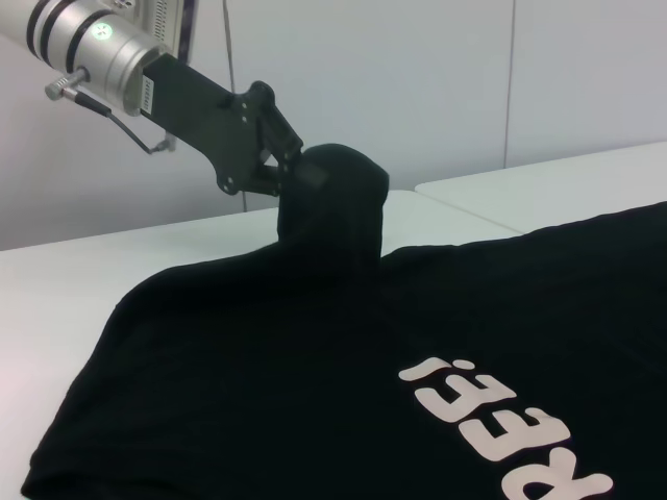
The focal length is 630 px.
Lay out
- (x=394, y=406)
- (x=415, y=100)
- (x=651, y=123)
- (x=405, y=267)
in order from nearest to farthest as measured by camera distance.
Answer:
(x=394, y=406) → (x=405, y=267) → (x=415, y=100) → (x=651, y=123)

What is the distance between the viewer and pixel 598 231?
63.4cm

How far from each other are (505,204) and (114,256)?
0.438m

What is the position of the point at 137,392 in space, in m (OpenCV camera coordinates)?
(-0.121, 0.084, 0.380)

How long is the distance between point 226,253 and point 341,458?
338mm

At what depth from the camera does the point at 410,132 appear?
0.876 m

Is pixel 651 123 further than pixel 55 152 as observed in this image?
Yes

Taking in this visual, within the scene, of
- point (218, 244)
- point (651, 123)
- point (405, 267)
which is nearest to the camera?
point (405, 267)

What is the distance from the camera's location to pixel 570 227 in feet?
2.137

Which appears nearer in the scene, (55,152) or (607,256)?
(607,256)

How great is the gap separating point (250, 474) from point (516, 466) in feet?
0.423

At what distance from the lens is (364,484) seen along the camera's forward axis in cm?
30.0

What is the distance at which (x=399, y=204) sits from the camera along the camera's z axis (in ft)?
2.498

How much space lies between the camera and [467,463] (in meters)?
0.311

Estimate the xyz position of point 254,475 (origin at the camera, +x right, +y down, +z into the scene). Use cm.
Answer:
(-4.1, 10.8, 30.8)

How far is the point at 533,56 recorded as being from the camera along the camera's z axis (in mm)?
905

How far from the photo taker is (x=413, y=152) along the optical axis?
88.8 cm

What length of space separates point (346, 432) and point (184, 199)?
0.524m

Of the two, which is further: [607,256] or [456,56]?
[456,56]

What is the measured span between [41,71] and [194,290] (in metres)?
0.371

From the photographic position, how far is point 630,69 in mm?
970

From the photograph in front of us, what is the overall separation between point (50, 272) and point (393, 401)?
385mm

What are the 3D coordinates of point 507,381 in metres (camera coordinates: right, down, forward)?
(0.100, 0.078, 0.380)
